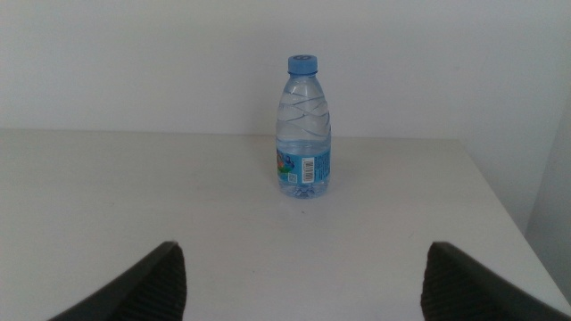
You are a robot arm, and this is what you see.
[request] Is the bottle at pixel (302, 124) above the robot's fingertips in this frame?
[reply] Yes.
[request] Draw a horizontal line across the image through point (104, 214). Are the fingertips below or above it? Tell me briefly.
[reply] The fingertips appear below point (104, 214) in the image.
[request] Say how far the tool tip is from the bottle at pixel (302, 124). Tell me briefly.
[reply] About 34.1cm straight-line.
